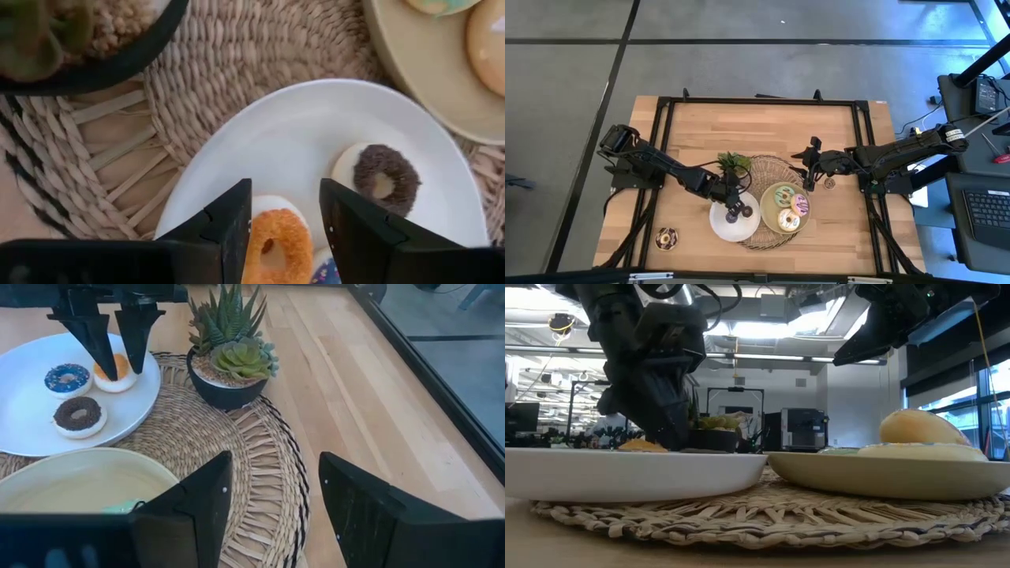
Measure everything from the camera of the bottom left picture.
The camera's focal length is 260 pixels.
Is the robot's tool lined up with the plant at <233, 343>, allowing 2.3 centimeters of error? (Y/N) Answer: N
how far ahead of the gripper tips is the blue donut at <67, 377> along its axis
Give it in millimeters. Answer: Around 208 millimeters
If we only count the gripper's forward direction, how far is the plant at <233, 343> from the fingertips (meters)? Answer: Around 0.214 meters
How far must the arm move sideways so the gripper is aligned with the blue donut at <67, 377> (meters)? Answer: Left: 0.233 meters
